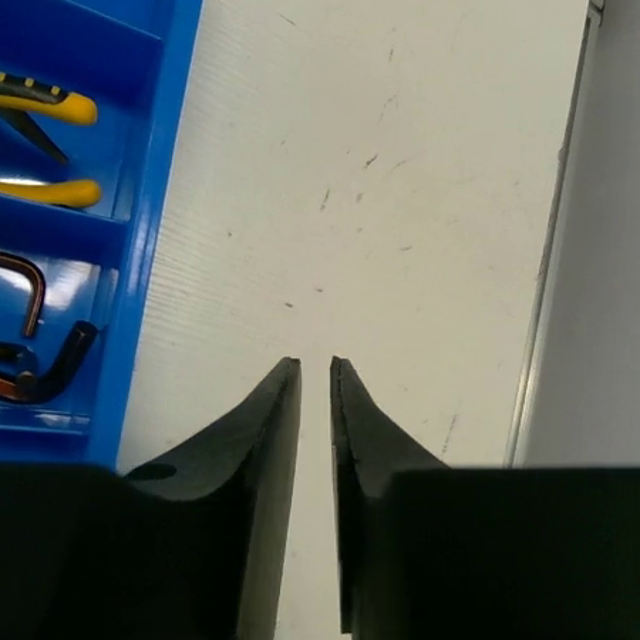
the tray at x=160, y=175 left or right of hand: Left.
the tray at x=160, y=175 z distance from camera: 8.1 inches.
